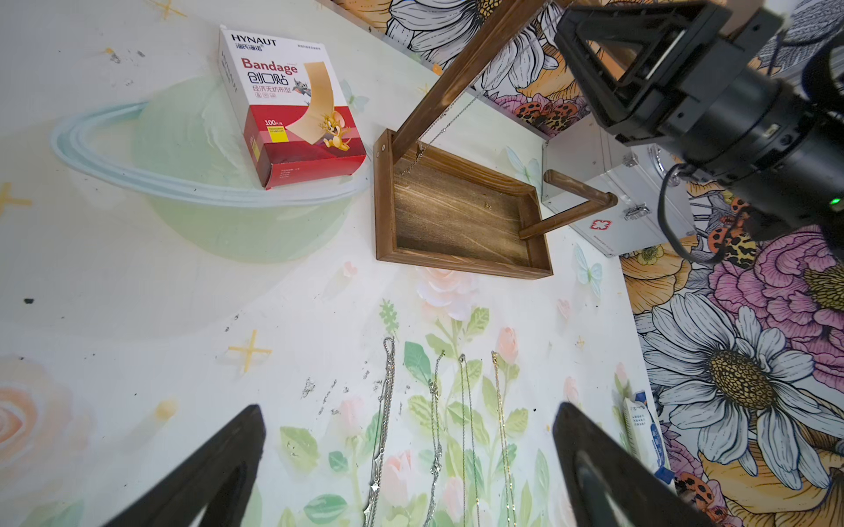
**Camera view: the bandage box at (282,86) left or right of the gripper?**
Left

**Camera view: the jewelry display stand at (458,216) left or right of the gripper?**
Right

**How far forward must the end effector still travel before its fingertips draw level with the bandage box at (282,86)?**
~267 mm

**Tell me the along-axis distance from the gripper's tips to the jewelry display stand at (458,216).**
~357 mm

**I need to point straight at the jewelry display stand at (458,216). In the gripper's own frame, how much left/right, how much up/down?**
Right 68 mm, then down 64 mm

